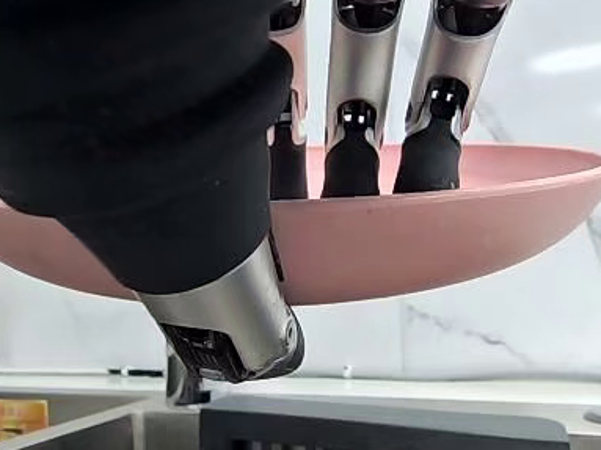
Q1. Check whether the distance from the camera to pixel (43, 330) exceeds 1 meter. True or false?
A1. false

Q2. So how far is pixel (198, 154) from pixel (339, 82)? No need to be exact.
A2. 0.10 meters

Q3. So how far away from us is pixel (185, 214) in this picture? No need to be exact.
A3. 0.07 meters

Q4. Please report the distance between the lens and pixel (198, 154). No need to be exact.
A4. 0.06 meters

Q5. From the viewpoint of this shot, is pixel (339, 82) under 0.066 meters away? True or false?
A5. false

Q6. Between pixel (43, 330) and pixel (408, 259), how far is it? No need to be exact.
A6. 0.62 meters

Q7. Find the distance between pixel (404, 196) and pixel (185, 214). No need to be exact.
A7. 0.05 meters

